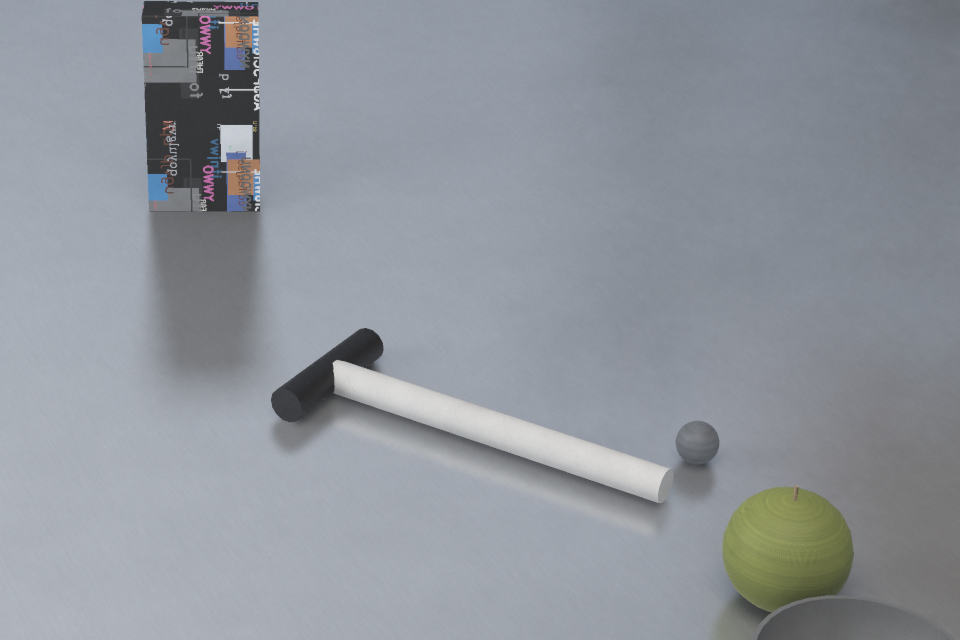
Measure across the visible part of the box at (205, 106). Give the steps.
True size ~ 9.5 cm
Opposite edges: (145, 106), (258, 106)
Size in pixels = 258 - 145 = 113 px
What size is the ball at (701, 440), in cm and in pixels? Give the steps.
True size ~ 3.0 cm
Opposite edges: (678, 452), (716, 433)
Size in pixels = sqrt((716 - 678)**2 + (452 - 433)**2) = 42 px
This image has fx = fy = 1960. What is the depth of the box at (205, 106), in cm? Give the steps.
Distance = focal length * true size / size in pixels = 1960 * 9.5 / 113 = 164.8 cm
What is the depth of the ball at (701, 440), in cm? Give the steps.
Distance = focal length * true size / size in pixels = 1960 * 3.0 / 42 = 140.0 cm
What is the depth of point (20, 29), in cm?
209.4
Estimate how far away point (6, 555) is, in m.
1.25
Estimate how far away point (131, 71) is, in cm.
200.0
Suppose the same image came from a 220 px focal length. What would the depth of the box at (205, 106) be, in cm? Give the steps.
Distance = focal length * true size / size in pixels = 220 * 9.5 / 113 = 18.5 cm
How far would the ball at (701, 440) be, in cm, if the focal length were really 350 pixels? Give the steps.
Distance = focal length * true size / size in pixels = 350 * 3.0 / 42 = 25.0 cm
